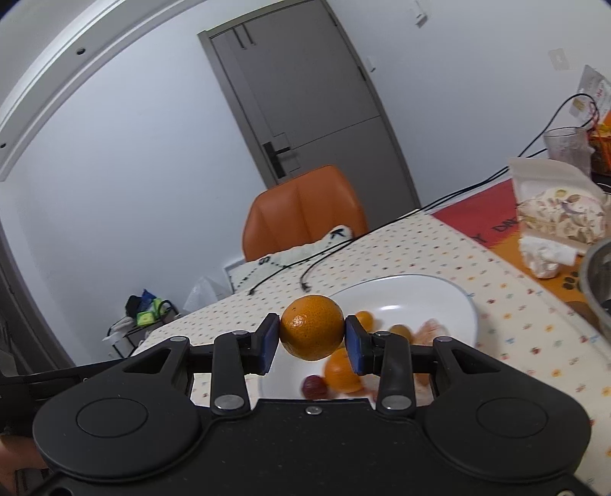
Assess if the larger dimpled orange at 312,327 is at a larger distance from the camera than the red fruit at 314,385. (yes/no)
No
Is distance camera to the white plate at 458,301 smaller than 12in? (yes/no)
Yes
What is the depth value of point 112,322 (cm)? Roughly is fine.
The depth is 190cm.
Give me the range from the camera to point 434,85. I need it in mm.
976mm from the camera.
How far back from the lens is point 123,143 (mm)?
Estimated at 1538mm.
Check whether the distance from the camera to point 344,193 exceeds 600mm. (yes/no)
Yes
